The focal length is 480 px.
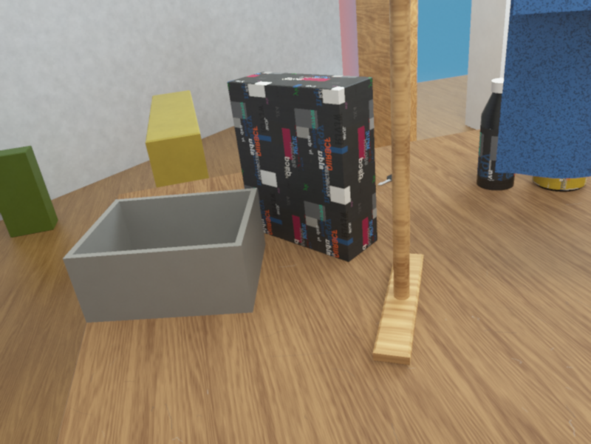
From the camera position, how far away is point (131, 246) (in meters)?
0.597

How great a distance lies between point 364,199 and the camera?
53.6 cm

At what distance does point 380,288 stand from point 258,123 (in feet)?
0.753

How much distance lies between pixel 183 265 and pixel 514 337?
30.1 cm

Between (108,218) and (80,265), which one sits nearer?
(80,265)

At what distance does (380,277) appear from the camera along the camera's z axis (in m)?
0.510

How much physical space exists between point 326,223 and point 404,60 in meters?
0.225

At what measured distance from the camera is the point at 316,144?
0.503 m

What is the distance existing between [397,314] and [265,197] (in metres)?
0.236

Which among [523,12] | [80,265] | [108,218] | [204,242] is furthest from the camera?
[204,242]

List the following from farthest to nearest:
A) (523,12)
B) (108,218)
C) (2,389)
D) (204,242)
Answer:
(2,389) > (204,242) > (108,218) > (523,12)

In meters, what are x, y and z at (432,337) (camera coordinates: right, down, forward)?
(0.119, 0.100, 0.420)

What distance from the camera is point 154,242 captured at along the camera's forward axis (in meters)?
0.597

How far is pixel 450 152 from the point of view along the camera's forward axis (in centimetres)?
82.1

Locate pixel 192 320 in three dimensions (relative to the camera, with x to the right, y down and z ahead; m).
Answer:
(-0.102, 0.097, 0.476)

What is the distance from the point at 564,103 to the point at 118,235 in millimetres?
467

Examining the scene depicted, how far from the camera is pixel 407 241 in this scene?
0.425 metres

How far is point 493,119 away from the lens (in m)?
0.629

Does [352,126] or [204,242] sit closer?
[352,126]

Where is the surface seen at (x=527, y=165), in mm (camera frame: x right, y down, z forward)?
(185, -45, 385)

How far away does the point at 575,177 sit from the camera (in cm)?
37.3

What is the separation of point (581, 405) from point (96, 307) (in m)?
0.428
